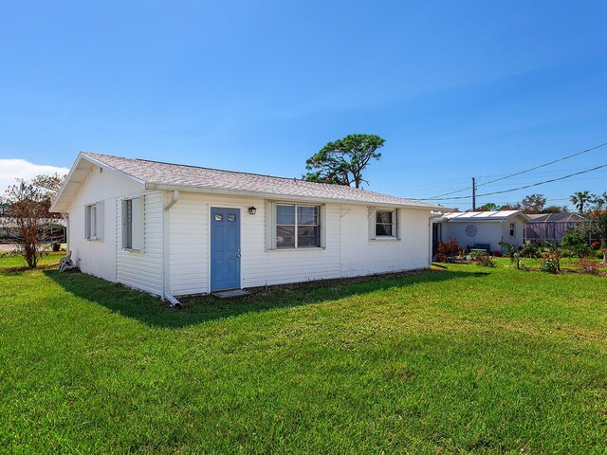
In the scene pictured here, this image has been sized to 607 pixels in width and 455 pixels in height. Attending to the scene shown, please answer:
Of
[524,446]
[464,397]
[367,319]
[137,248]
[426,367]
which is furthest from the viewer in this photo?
[137,248]

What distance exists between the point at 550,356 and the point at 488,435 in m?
2.25

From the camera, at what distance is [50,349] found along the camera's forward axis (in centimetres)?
433

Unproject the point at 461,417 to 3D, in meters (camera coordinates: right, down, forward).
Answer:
(1.31, 1.57, 2.81)

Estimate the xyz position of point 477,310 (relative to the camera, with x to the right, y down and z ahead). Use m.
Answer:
(3.40, 1.62, 6.62)

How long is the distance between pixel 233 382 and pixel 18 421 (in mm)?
1736

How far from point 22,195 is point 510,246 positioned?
887 inches

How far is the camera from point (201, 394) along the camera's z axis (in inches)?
124

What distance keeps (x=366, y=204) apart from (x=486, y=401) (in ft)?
27.6

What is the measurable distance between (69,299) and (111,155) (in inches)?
191

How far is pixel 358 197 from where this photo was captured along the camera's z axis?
38.6 ft

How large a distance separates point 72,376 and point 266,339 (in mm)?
2269

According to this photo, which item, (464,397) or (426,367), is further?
(426,367)

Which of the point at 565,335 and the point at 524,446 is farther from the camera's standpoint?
the point at 565,335

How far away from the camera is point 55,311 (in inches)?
252

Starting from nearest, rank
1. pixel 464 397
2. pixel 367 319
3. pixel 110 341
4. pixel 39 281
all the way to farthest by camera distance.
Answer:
pixel 464 397, pixel 110 341, pixel 367 319, pixel 39 281

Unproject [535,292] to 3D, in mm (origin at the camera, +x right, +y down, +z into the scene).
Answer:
(5814, 1629, 8500)

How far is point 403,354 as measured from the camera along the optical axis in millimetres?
4191

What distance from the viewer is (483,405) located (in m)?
3.00

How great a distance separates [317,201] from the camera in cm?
974

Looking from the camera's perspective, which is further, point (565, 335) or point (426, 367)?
point (565, 335)

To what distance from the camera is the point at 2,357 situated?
4.06 meters

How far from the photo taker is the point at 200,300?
738 centimetres
